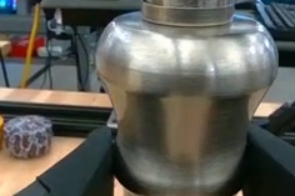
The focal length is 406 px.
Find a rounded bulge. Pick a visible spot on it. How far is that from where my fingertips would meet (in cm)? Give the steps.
Where the fingertips would meet: at (179, 147), depth: about 11.0 cm
Rounded bulge: at (151, 149), depth: about 8.8 cm
Forward = object depth - fingertip depth = 8.8 - 11.0 = -2.2 cm
Right of the fingertips: about -0.8 cm
Down from the fingertips: about -0.3 cm
Total distance = sqrt(forward^2 + right^2 + down^2) = sqrt((-2.2)^2 + (-0.8)^2 + (-0.3)^2) = 2.4 cm
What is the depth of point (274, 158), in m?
0.084
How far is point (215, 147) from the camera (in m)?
0.087
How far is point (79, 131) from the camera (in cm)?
58.0
